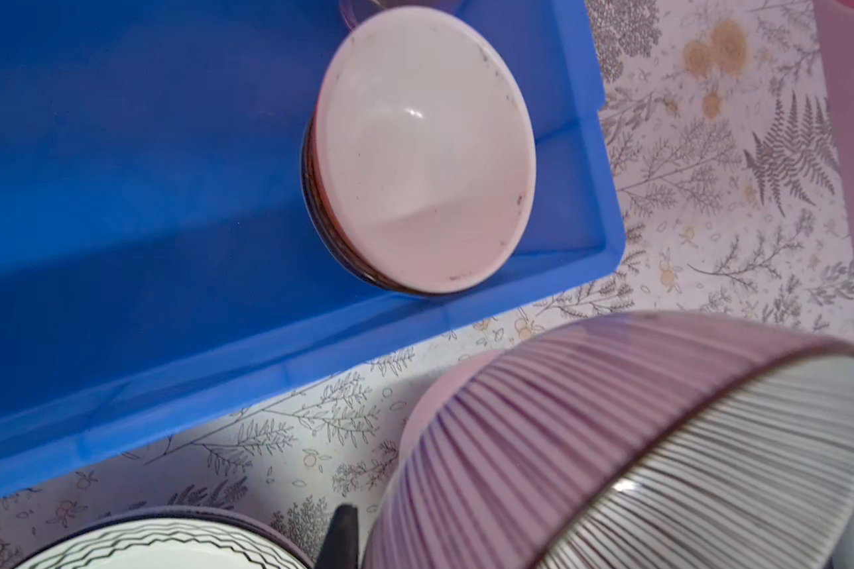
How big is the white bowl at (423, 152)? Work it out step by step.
Physical size: about 12.0 cm
Edges: (401, 292), (444, 13)
Size in the image = sqrt((444 - 401)^2 + (292 - 13)^2) = 282 px
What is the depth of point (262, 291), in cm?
26.8
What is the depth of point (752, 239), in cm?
39.0
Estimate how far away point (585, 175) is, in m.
0.231
